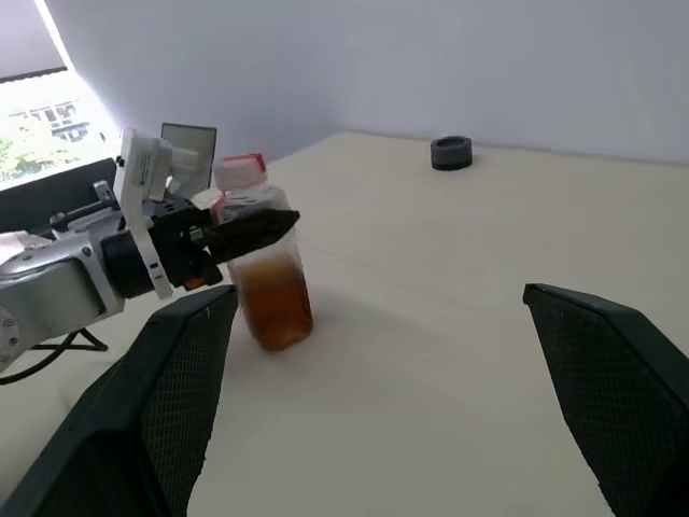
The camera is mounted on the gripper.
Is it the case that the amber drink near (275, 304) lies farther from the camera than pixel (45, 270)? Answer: Yes
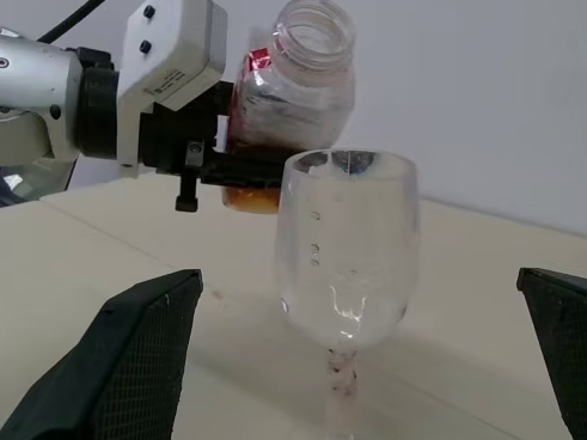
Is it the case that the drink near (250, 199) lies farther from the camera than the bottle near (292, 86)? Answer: Yes
